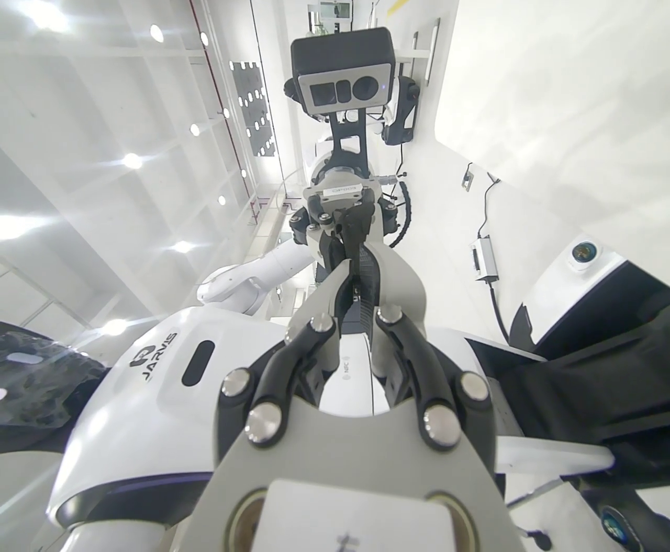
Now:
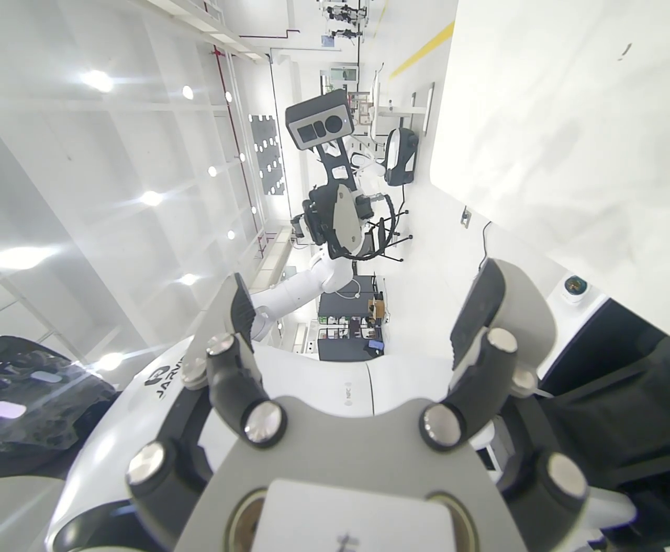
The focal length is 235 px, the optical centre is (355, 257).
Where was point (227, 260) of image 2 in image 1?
[220, 227]
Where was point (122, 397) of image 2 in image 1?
[108, 377]
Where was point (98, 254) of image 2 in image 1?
[85, 222]
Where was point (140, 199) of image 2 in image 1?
[121, 162]
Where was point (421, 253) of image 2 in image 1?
[419, 218]
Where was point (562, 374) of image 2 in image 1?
[558, 339]
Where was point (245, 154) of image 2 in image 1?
[229, 110]
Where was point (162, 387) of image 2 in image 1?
[148, 368]
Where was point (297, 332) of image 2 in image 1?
[295, 297]
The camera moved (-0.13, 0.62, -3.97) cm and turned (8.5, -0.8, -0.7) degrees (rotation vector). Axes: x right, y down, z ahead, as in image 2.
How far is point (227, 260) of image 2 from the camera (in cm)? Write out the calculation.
Match in image 1: (220, 227)
Lens distortion: small
With the camera's turn undone = (220, 227) rotated by (-8.5, 0.8, 0.7) degrees = (226, 261)
Parallax in x = 226 - 227 = -1 px, too small to triangulate
Estimated depth: about 613.9 cm
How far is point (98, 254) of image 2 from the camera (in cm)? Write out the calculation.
Match in image 1: (85, 222)
Lens distortion: small
With the camera's turn undone = (85, 222) rotated by (-8.5, 0.8, 0.7) degrees = (96, 254)
Parallax in x = 96 - 98 = -2 px, too small to triangulate
Estimated depth: about 357.5 cm
